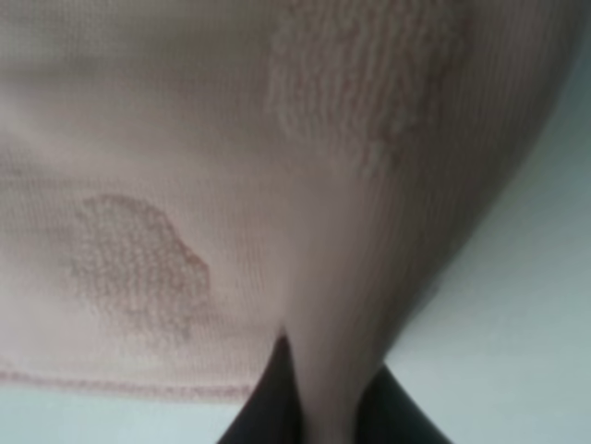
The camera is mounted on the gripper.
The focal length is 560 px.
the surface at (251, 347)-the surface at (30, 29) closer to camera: surface at (30, 29)
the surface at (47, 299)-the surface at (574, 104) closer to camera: surface at (574, 104)
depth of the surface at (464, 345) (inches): 5
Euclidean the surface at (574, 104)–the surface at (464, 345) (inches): 2
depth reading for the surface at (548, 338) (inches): 5
